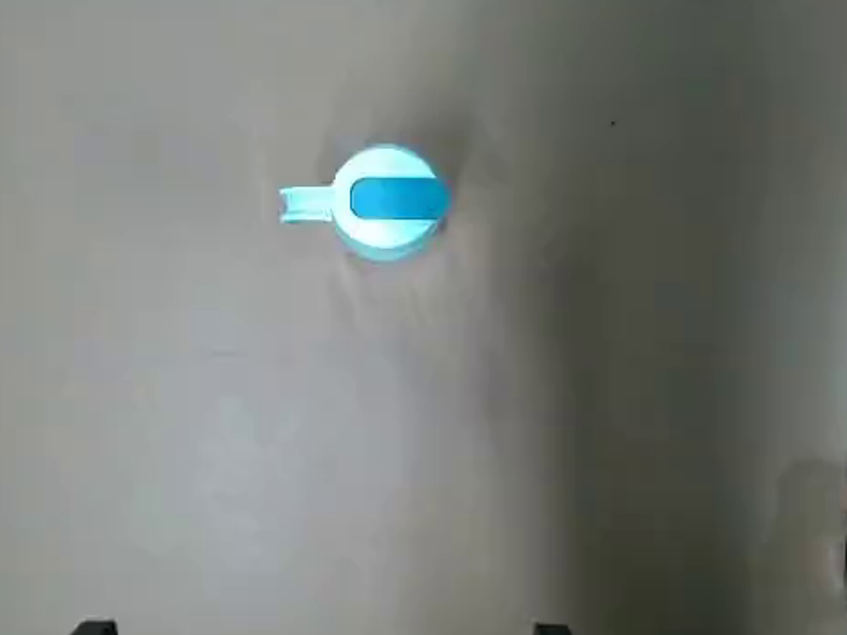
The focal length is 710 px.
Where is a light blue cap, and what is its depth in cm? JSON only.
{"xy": [387, 202], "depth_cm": 38.3}
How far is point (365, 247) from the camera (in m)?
0.399
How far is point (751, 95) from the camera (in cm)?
54.4
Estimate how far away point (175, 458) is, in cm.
61.8
